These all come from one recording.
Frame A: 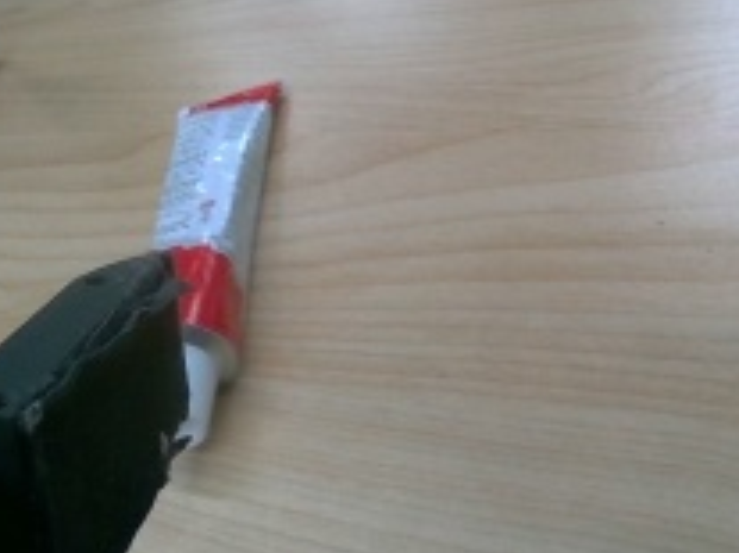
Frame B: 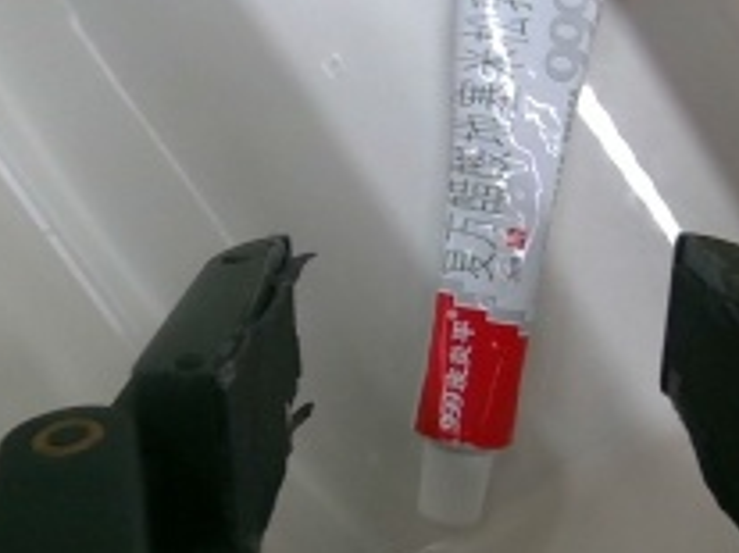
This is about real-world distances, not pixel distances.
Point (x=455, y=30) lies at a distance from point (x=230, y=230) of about 6.6 cm.
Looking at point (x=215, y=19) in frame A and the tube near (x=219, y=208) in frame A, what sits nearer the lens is the tube near (x=219, y=208) in frame A.
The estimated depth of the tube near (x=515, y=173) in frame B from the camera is 16.6 cm.
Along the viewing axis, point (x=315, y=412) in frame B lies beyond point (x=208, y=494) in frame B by 10.8 cm.
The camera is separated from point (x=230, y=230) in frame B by 17.6 cm.
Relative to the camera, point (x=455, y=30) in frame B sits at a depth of 16.3 cm.
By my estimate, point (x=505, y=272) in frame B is 17.0 cm from the camera.
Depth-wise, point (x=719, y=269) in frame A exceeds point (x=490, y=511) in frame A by 2.2 cm.
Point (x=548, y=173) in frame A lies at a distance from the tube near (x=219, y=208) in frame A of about 8.0 cm.
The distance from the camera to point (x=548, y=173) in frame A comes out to 18.8 cm.
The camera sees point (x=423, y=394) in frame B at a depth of 17.6 cm.
